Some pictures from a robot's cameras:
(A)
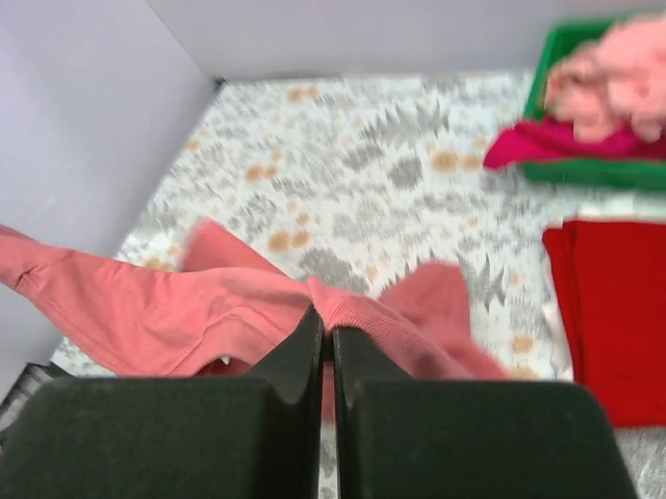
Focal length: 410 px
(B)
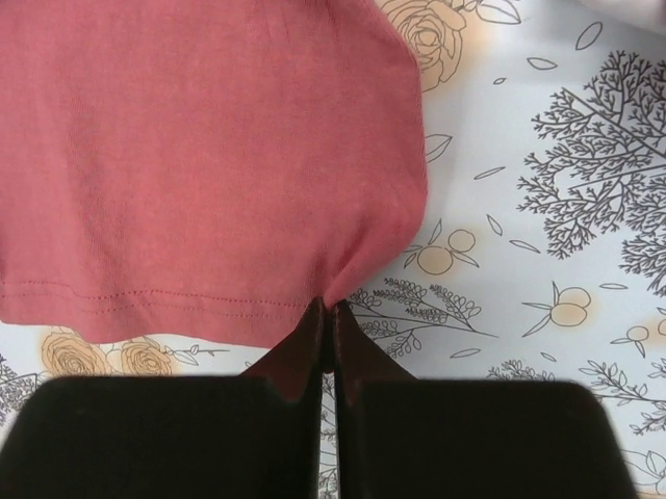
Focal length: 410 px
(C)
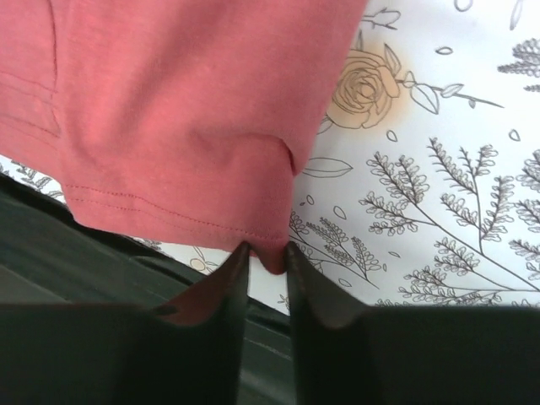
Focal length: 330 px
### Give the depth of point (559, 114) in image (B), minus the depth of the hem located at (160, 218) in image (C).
-3.2 cm

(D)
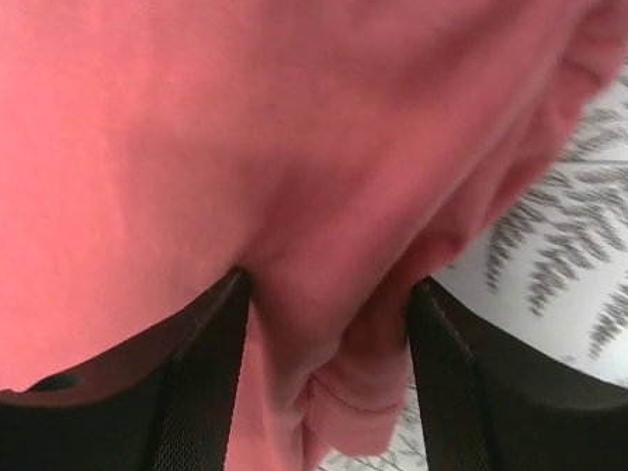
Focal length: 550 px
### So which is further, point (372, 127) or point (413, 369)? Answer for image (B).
point (413, 369)

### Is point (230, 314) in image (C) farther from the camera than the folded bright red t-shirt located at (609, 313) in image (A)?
no

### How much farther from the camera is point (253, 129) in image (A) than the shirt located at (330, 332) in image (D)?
70.7 cm

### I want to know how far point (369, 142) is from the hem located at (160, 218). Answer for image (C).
9.3 cm

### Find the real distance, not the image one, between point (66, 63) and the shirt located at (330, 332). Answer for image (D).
8.7 cm

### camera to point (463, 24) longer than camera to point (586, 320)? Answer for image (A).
yes

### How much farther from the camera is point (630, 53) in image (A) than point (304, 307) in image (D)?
31.4 cm

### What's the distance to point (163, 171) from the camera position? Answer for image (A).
94.6 cm

